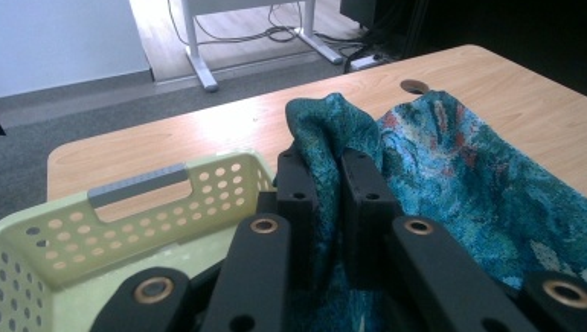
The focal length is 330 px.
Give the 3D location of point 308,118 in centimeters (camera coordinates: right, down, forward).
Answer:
(0.5, -1.6, 11.2)

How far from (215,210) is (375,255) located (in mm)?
267

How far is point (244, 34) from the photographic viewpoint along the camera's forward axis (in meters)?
2.183

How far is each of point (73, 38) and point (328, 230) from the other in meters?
1.775

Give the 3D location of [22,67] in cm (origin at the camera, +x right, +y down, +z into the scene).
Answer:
(-119.6, -43.4, 142.1)

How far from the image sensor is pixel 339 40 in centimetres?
214.3

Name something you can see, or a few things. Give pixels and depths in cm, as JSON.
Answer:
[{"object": "cloth", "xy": [458, 178], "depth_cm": 15.7}]

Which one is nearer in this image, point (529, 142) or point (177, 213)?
point (177, 213)

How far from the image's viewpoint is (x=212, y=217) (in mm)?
331

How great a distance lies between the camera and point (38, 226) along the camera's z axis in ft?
0.814

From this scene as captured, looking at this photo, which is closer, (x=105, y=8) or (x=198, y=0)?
(x=105, y=8)

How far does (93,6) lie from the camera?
1.399 m

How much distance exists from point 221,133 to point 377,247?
0.396 metres

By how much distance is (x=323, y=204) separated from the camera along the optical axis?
0.302 ft

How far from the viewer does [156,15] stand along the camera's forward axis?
2.383 m

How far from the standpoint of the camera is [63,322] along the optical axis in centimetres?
26.5

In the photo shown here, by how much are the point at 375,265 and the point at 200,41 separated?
2257mm
